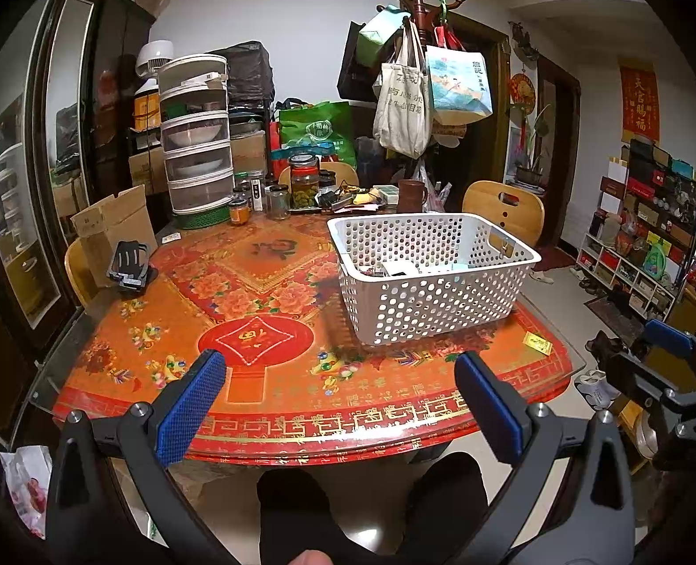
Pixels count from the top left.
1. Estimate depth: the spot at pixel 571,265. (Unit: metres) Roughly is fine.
Approx. 2.27 metres
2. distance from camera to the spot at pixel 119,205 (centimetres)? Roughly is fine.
Approx. 46 centimetres
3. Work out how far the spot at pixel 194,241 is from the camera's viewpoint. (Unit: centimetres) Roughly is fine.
Approx. 71 centimetres
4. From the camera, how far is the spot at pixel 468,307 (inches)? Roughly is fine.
Approx. 14 inches
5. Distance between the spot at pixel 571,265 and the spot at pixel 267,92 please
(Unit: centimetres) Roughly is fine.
Approx. 323 centimetres
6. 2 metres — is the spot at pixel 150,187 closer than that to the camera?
Yes
